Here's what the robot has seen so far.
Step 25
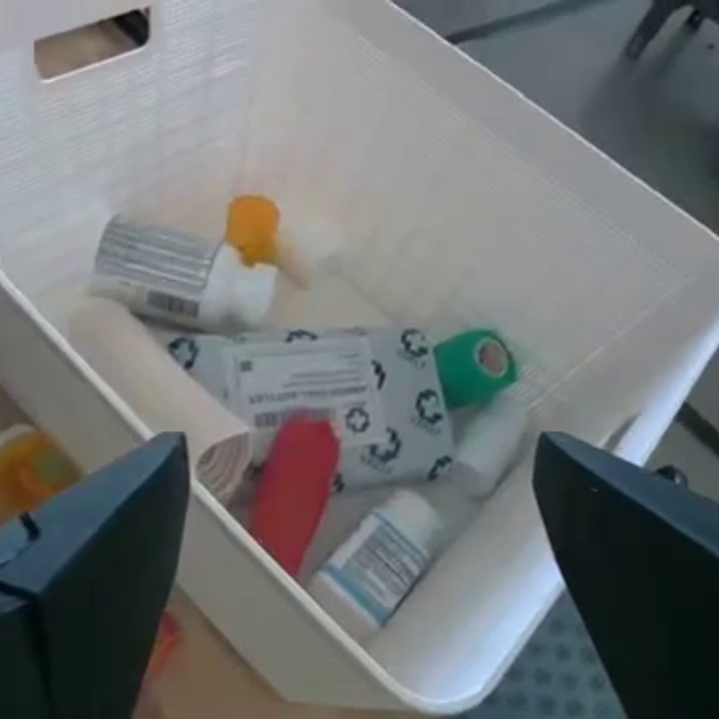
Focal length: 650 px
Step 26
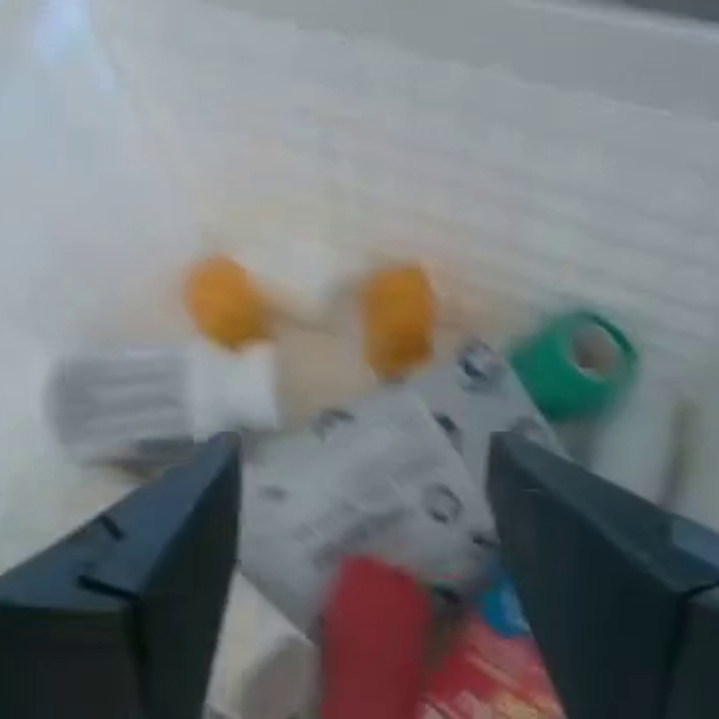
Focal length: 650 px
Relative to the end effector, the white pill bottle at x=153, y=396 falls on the left.
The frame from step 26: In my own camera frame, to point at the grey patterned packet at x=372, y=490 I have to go down.
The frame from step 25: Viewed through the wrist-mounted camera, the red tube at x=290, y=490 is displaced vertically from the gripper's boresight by 15 cm down.
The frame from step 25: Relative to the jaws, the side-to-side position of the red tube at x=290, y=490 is 3 cm left.
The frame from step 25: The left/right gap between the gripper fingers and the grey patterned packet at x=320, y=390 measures 1 cm left.
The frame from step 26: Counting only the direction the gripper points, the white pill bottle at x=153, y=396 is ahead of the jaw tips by 19 cm.
